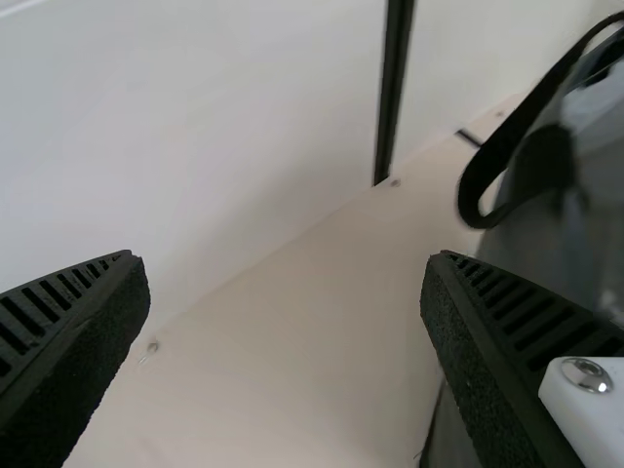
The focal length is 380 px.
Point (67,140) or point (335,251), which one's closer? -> point (67,140)
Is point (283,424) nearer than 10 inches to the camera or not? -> no
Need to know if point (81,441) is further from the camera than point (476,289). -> yes
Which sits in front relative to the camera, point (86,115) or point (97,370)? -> point (97,370)
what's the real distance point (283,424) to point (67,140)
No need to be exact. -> approx. 15 inches
